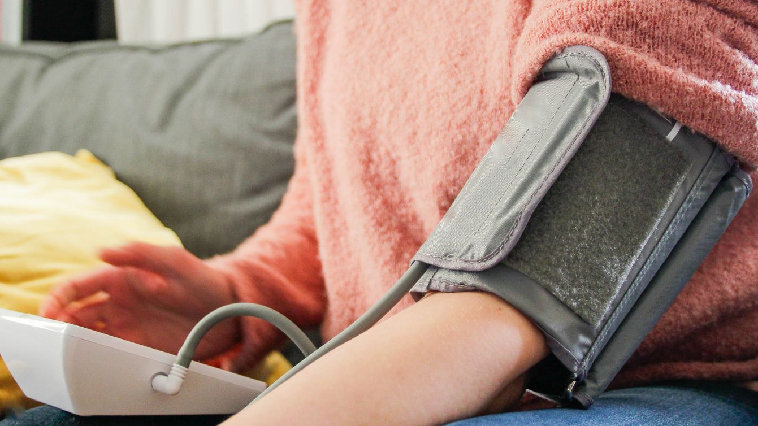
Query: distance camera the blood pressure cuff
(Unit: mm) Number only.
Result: 432
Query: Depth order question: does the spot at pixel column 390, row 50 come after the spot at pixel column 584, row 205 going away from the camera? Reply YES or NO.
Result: YES
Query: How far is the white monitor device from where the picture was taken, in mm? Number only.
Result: 476
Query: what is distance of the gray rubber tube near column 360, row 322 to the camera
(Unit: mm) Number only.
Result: 446
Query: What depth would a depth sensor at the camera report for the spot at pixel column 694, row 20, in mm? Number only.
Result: 445
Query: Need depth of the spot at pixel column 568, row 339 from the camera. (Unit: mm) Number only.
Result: 424
